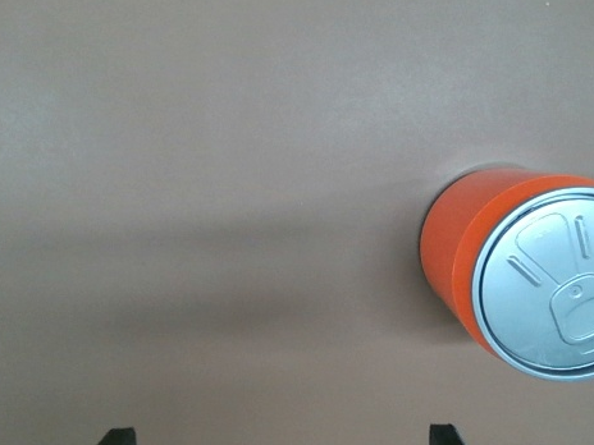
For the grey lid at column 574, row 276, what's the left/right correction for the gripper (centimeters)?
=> That's 22.3 centimeters to the right.
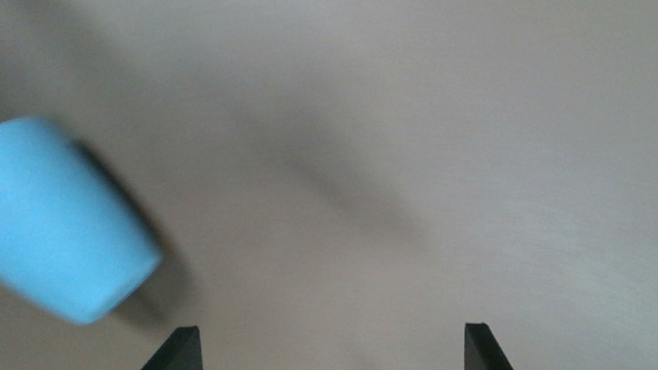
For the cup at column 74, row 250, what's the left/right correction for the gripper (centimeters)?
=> That's 14.5 centimeters to the left.
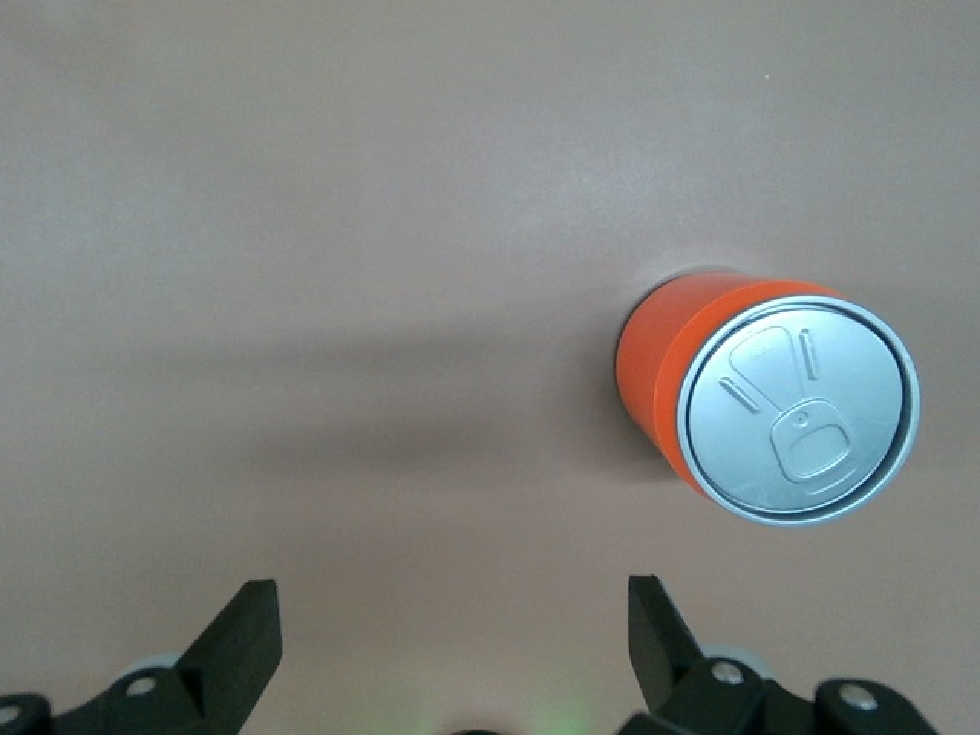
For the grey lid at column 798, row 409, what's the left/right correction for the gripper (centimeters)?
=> That's 22.2 centimeters to the right.
